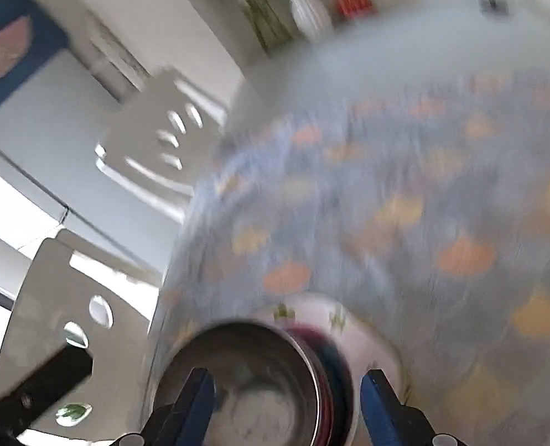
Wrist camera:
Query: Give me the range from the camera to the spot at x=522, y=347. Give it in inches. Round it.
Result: Approximately 8 inches
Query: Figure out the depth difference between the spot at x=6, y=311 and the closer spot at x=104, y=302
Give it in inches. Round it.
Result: Approximately 29 inches
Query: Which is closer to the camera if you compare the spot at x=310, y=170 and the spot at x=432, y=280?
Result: The spot at x=432, y=280
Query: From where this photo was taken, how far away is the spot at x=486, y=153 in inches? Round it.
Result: Approximately 14 inches
